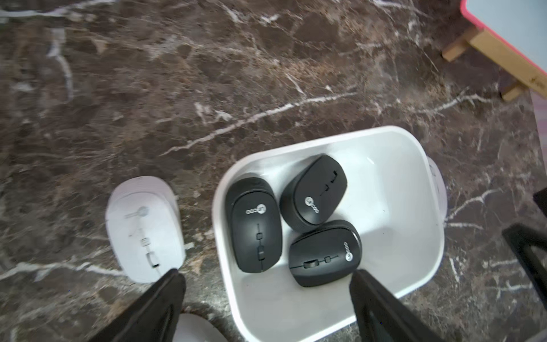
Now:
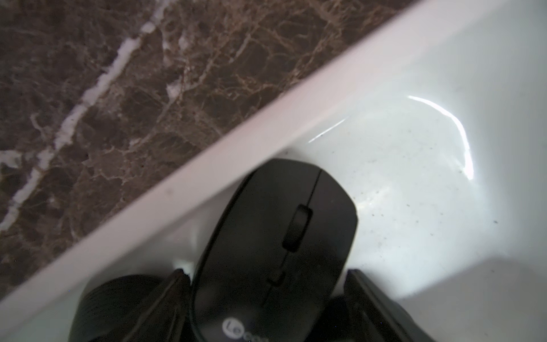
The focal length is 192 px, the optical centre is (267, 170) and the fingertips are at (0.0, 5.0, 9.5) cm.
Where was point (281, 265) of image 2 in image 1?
[325, 184]
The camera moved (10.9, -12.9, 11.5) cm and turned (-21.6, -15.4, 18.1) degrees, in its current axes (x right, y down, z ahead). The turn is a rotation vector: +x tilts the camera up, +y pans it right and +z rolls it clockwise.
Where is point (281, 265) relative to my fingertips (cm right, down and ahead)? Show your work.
Match in image 1: (325, 184)
Lens distortion: small
Without the rotation = (325, 184) rotated by (21.6, 15.4, -18.1) degrees = (383, 74)
Shift in y = 74 - 265 = -191 px
Pixels from centre = 74 - 170 = -96 px
Depth = (focal length · move down - pixels from centre · move ahead) / shift = (192 · (-12.9) - (-96) · 11.5) / (-191) = (-2476.8 - (-1104)) / (-191) = -1372.8 / (-191) = 7.2 cm
Right of the camera ≈ 0.5 cm
Down from the camera ≈ 3.4 cm
Offset = (right, down, depth) - fingertips = (0.5, 3.4, 7.2) - (0.0, 5.0, 9.5) = (0.5, -1.6, -2.3) cm
If I closed now, would that point be between the fingertips? no
